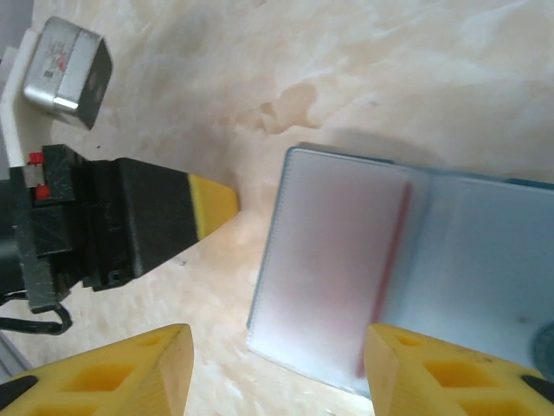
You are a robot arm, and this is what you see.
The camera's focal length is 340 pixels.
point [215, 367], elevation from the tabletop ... 0 centimeters.
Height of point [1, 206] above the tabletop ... 11 centimeters.
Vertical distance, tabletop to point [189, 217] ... 4 centimeters.
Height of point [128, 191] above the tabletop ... 7 centimeters.
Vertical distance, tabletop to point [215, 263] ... 0 centimeters.
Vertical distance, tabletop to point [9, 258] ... 10 centimeters.
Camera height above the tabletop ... 15 centimeters.
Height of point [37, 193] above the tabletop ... 10 centimeters.
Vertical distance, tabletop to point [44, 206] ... 10 centimeters.
